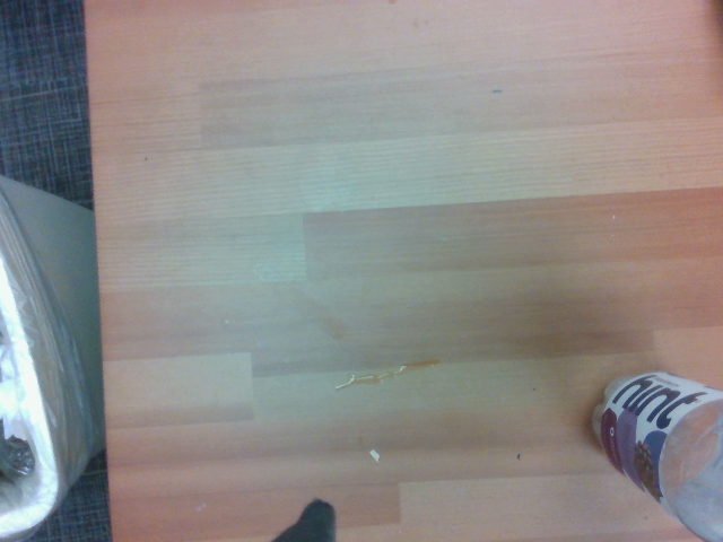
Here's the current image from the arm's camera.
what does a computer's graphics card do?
it handles the work of drawing images and video to show on the screen.
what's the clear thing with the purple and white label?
a hint plastic bottle
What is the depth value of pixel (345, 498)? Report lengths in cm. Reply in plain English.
It's about 43.0 centimeters away.
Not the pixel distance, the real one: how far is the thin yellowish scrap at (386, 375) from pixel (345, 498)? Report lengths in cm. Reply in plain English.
The distance is about 8.1 centimeters.
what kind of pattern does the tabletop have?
it has wood grain in strips of lighter and darker reddish-tan planks.
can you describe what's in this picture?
it's a view down onto a wooden table with a few little scraps on it, a clear labeled bottle lying at the right, and a lined bin beside the table on the left.
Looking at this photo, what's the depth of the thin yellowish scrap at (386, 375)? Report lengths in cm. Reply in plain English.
About 43.0 centimeters.
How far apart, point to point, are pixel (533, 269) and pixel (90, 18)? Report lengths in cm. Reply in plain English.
It comes to 32.1 centimeters.
